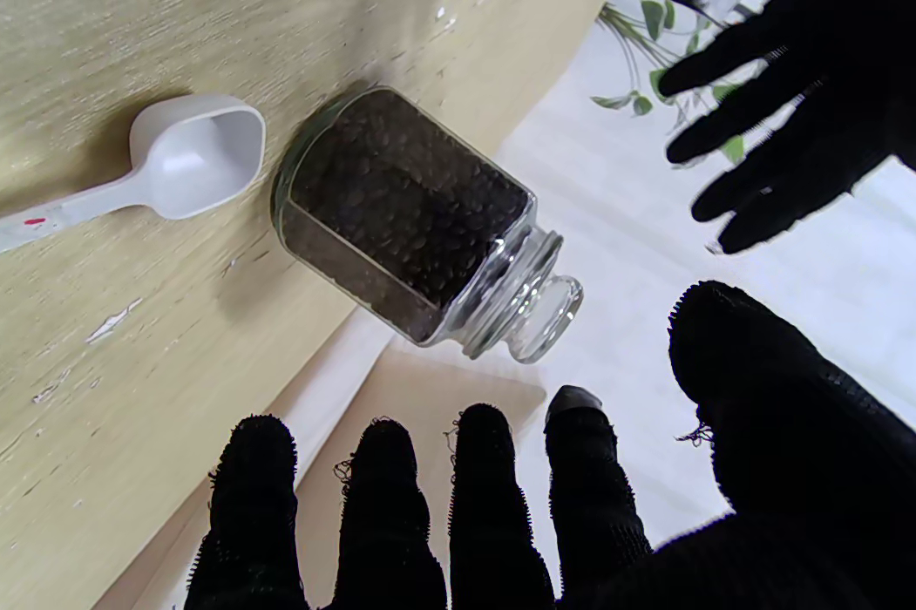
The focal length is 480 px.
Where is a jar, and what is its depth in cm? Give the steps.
Position in the image: (403, 210)
Edges: (293, 136), (563, 333)
Apparent size = √((563 − 293)² + (333 − 136)²) = 334 px
Physical size ≈ 18.3 cm
Depth = focal length × physical size ÷ apparent size = 480 × 18.3 ÷ 334 = 26.3 cm
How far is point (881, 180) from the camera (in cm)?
105.0
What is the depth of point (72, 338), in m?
0.193
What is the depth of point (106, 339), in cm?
21.4
